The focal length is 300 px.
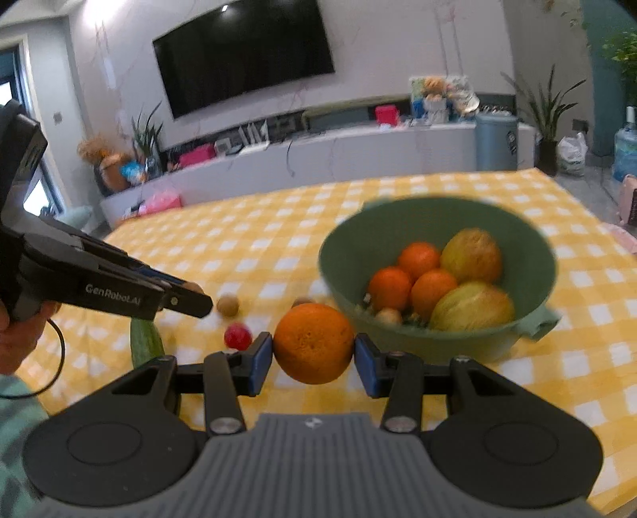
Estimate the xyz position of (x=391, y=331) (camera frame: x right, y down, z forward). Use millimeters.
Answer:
(45, 36, 166)

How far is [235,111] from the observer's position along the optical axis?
1825 millimetres

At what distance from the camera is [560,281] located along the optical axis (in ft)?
0.812

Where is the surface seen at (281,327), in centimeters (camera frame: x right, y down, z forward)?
(-1.5, 2.7, 13.8)

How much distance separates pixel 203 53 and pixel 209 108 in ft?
1.386

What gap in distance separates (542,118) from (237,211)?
1945mm

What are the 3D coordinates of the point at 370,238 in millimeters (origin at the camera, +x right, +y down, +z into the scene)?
(56, -30, 297)

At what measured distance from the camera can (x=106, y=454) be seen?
0.128ft

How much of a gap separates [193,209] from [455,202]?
61.2 centimetres

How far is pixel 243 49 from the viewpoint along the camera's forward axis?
4.836ft

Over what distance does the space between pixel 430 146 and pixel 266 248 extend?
1465mm

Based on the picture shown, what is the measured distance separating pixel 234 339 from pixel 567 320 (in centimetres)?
32.6

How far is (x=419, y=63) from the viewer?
1.446 m

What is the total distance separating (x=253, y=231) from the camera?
0.501 m

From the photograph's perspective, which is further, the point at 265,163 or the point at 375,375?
the point at 265,163

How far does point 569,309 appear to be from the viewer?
21.6 cm

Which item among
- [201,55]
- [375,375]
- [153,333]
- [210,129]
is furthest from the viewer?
[210,129]

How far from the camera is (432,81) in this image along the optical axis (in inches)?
57.57

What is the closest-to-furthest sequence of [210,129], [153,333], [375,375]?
[375,375] → [153,333] → [210,129]

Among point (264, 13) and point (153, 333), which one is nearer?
point (153, 333)

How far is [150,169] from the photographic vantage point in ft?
6.682

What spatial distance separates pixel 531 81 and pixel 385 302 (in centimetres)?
210.3
